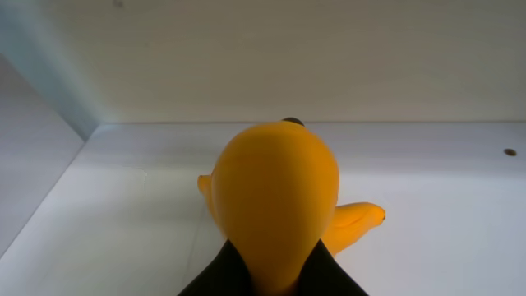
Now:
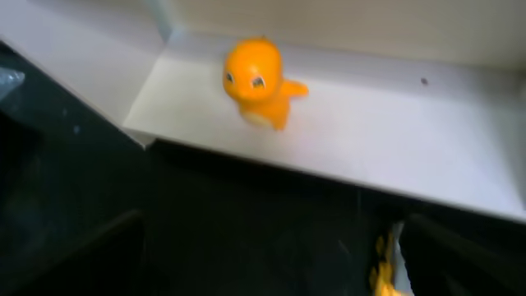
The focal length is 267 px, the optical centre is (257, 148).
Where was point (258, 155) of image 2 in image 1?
out of view
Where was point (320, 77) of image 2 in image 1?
[350, 170]
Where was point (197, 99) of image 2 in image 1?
[134, 241]
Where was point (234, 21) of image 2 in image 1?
[194, 103]
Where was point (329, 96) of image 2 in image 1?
[377, 202]
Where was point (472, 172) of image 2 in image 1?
out of view
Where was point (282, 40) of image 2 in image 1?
[270, 122]
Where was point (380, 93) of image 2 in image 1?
[463, 183]
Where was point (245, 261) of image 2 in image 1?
out of view
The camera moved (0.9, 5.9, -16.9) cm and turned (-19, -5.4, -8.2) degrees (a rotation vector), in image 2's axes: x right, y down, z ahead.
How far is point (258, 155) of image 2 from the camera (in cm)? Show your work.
Same point in image 1: out of view, so can't triangulate
Estimated depth ~ 34.5 cm
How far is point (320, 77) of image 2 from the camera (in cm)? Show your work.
Same point in image 1: (350, 170)
Lens distortion: small
Without the rotation = (350, 170) rotated by (19, 5.4, 8.2) degrees = (384, 95)
Shift in x = 384 - 320 = 64 px
Pixels from centre = 384 - 257 = 127 px
Depth = (focal length * move right - pixels from centre * move ahead) / shift = (267 * 0.9 - 127 * (-16.9)) / 64 = (240.3 - (-2146.3)) / 64 = 2386.6 / 64 = 37.3 cm
